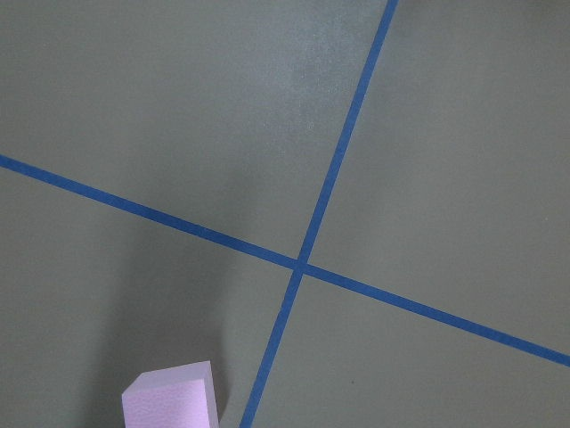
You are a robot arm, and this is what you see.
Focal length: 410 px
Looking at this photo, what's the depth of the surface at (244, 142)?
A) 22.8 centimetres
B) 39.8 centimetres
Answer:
B
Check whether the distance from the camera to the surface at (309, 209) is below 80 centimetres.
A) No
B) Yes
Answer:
B
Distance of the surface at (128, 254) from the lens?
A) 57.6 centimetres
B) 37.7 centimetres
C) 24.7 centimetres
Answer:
B
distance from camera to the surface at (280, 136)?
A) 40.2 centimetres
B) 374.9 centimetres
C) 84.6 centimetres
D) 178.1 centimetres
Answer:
A
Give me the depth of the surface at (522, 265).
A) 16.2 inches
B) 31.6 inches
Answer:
A
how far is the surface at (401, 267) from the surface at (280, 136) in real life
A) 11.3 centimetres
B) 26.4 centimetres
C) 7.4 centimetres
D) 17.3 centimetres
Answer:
D
